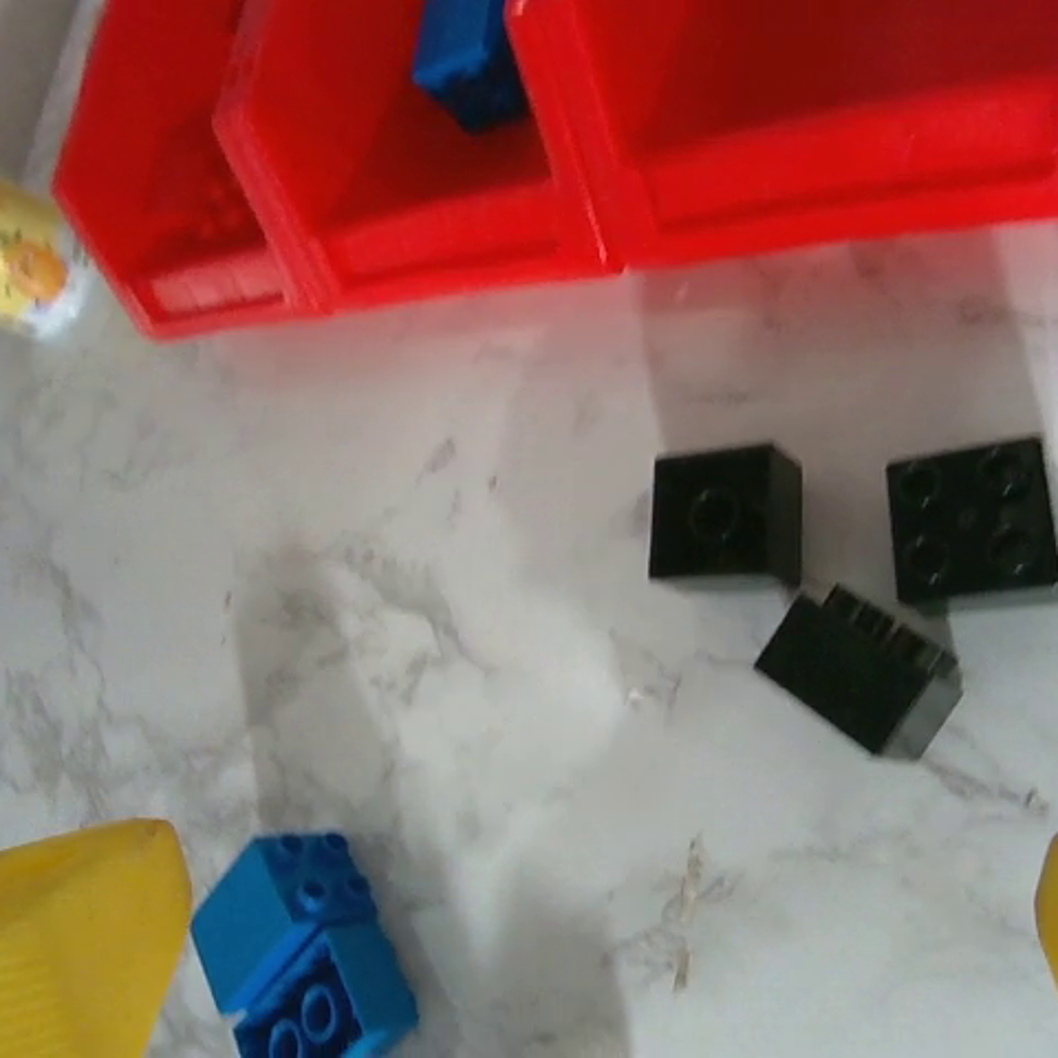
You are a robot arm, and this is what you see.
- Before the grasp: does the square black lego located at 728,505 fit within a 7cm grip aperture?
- Yes.
